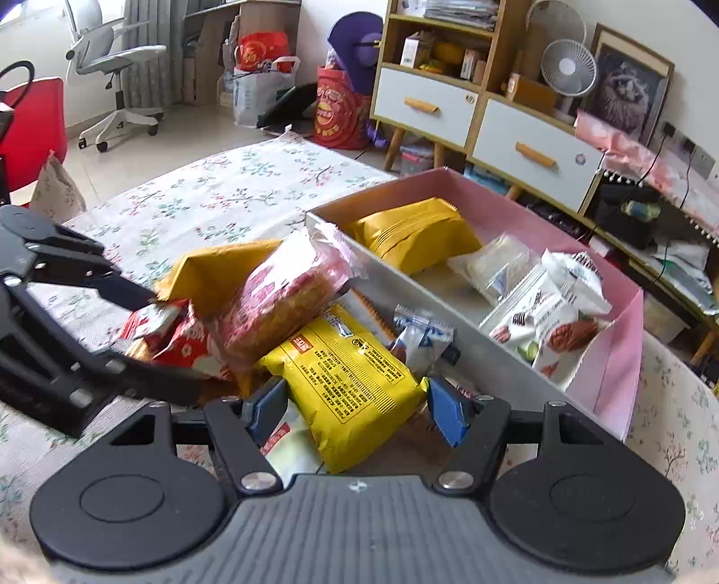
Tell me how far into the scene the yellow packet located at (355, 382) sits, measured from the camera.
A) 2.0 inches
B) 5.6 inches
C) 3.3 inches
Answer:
B) 5.6 inches
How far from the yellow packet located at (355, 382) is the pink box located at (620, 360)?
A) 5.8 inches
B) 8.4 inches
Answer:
B) 8.4 inches
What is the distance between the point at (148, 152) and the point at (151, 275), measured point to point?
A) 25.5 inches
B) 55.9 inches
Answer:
B) 55.9 inches
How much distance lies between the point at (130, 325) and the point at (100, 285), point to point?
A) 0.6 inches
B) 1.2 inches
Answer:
B) 1.2 inches
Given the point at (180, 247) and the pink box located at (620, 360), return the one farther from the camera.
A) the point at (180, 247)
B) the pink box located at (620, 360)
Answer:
A) the point at (180, 247)
